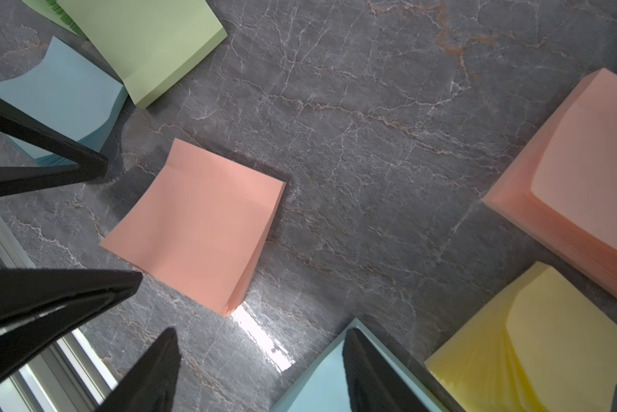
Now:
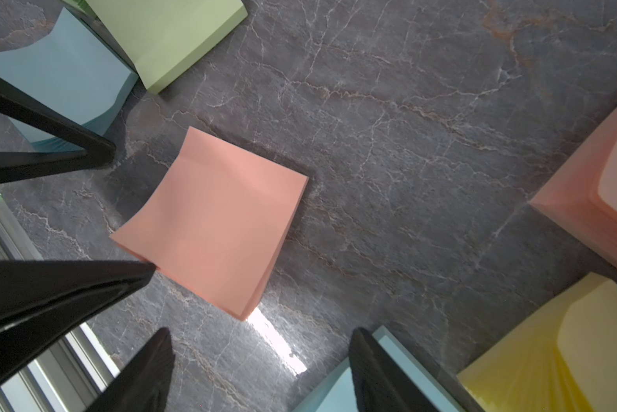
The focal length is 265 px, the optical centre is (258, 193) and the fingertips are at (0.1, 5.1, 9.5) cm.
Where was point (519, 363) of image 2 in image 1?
[475, 345]
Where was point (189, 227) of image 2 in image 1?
[175, 232]
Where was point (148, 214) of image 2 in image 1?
[136, 221]
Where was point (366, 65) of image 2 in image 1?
[335, 79]
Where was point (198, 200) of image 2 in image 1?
[184, 207]
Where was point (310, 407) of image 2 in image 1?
[290, 398]
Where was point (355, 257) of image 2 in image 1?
[330, 255]
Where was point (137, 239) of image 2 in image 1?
[127, 245]
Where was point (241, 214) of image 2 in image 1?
[224, 218]
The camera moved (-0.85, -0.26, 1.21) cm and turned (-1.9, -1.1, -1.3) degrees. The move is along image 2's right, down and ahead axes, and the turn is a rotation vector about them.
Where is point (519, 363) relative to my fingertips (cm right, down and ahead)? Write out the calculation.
Same point in image 1: (475, 345)
Lens distortion: small
Corrected for the turn = (475, 345) rotated by (1.9, 1.1, 1.3) degrees = (476, 341)
Parallax in x = 476 − 519 = -43 px
Pixels from centre = 476 − 258 = 218 px
Depth = (focal length × move right − pixels from centre × move ahead) / parallax = (265 × (-0.85) − 218 × 1.21) / (-43) = (-225.25 − 263.78) / (-43) = -489.03 / (-43) = 11.4 cm
Right of the camera ≈ 11.2 cm
Down from the camera ≈ 6.9 cm
From the fingertips = (right, down, depth) − fingertips = (11.2, 6.9, 11.4) − (0.1, 5.1, 9.5) = (11.1, 1.8, 1.9) cm
Between the fingers? no
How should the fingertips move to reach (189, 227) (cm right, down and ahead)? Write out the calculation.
Same point in image 1: (175, 232)
Lens distortion: small
Corrected for the turn = (175, 232) rotated by (1.9, 1.1, 1.3) degrees = (180, 221)
Parallax in x = 180 − 189 = -9 px, too small to triangulate
Depth ≈ 15.6 cm
Right of the camera = (x − centre x) × depth / focal length = (189 − 258) × 15.6 / 265 = -4.1 cm
Down from the camera = (y − centre y) × depth / focal length = (227 − 193) × 15.6 / 265 = 2.0 cm
From the fingertips = (right, down, depth) − fingertips = (-4.1, 2.0, 15.6) − (0.1, 5.1, 9.5) = (-4.2, -3.1, 6.1) cm
Between the fingers? no
